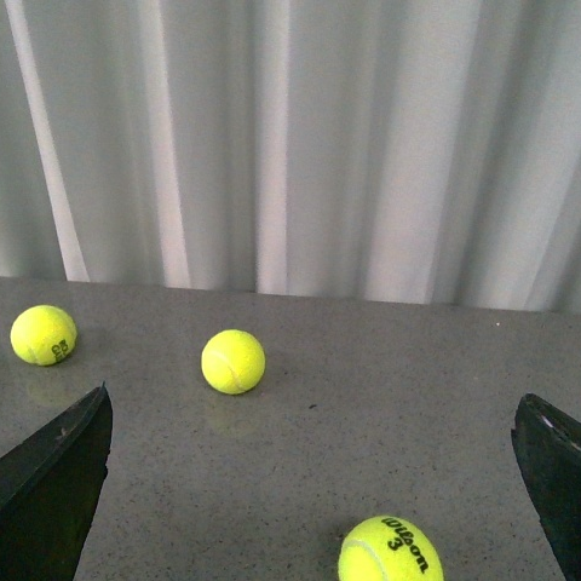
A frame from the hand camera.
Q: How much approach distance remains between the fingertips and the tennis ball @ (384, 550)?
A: 4.1 inches
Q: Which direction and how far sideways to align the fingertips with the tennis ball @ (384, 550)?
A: right: 2.6 inches
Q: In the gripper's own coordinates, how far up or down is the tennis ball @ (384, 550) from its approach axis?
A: down: 8.6 inches
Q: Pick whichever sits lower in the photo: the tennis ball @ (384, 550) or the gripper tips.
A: the tennis ball @ (384, 550)
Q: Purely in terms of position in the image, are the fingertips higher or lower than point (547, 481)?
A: higher
